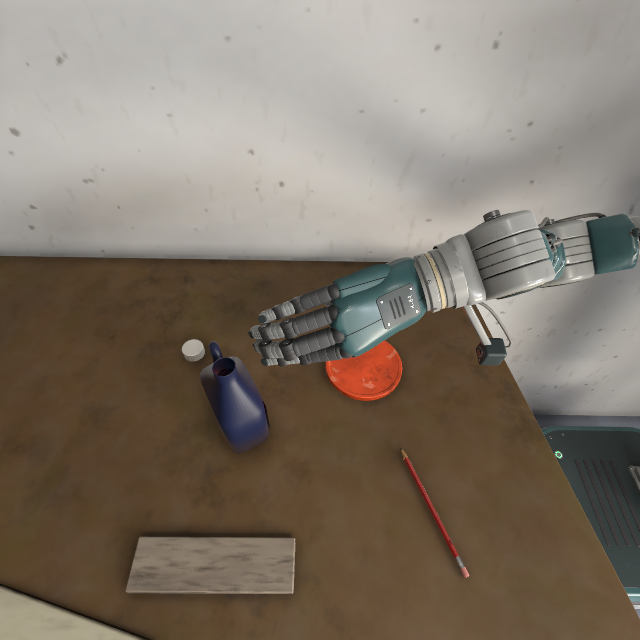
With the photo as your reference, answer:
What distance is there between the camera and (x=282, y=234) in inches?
32.93

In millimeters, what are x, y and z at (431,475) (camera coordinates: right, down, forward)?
(160, 223, 593)

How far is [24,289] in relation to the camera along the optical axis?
0.821m

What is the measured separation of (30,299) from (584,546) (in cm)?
100.1

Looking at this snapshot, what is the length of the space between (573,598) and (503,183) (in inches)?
24.79

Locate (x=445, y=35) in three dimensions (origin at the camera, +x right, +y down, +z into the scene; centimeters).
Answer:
(17.3, -39.1, 56.9)

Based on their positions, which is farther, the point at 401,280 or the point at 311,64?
the point at 311,64

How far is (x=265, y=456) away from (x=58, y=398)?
13.94 inches

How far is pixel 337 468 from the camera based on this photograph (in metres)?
0.598

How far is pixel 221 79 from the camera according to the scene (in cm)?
61.6

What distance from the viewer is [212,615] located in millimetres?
486

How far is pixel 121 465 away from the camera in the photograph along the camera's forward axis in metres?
0.599

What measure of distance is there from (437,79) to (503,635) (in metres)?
0.732

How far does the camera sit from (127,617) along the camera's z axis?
484 millimetres

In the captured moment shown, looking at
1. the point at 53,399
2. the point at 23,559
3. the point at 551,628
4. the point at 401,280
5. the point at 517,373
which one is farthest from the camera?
the point at 517,373

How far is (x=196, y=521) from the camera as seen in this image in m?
0.552

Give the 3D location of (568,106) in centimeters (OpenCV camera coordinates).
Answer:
(38.3, -32.9, 63.8)

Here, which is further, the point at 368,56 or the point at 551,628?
the point at 368,56

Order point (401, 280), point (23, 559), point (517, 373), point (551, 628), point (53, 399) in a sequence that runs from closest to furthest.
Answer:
point (401, 280), point (551, 628), point (23, 559), point (53, 399), point (517, 373)

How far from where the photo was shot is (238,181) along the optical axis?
2.447 feet

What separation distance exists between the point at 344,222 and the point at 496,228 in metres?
0.465

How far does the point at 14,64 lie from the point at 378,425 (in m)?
0.760

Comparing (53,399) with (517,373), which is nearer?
(53,399)
